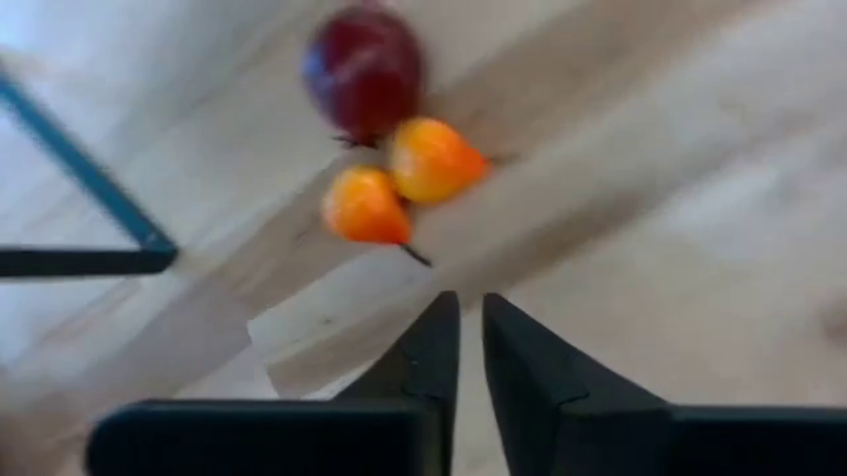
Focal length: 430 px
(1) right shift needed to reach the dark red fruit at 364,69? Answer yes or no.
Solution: No
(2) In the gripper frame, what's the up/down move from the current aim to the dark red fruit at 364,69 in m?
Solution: up 0.061
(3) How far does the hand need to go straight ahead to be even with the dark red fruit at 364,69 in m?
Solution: 0.066
